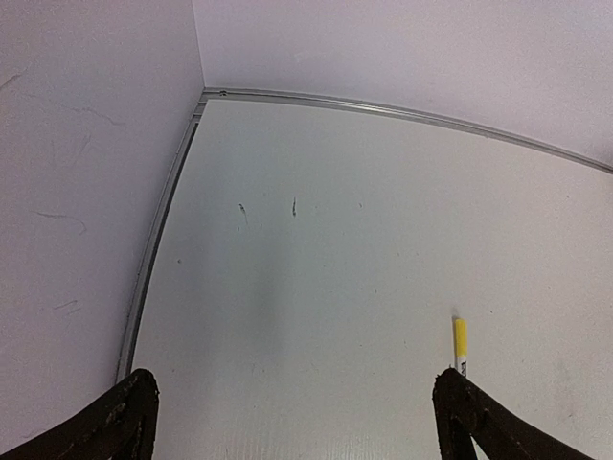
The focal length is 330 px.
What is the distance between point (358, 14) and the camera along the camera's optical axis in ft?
1.29

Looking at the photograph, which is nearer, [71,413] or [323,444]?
[71,413]

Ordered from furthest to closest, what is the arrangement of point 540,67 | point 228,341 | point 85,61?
point 540,67 → point 228,341 → point 85,61

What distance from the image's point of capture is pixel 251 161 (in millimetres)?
431

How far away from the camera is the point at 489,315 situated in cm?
34.0

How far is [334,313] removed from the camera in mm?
337

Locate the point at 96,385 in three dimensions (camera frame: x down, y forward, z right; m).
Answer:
(0.159, 0.252, -0.200)

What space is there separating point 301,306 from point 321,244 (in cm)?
7.7

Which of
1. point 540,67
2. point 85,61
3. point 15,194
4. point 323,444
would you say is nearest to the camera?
point 15,194

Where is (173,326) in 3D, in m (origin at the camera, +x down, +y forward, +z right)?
(0.109, 0.320, -0.133)

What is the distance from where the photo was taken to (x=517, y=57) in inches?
15.51

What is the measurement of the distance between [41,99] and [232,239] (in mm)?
254

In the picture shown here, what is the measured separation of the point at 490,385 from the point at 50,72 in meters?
0.51

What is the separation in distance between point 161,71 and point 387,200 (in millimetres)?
331

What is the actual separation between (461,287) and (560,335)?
17.9 cm

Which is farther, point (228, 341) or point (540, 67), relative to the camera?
point (540, 67)

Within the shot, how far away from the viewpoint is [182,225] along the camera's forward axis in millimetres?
378

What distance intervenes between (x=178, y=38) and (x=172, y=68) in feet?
0.15

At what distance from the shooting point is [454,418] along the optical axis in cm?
7.6

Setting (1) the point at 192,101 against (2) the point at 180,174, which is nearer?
(2) the point at 180,174

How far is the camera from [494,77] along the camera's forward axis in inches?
17.17

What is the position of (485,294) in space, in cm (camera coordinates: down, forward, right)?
(8.7, 35.3, 23.1)

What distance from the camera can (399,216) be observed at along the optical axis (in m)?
0.40
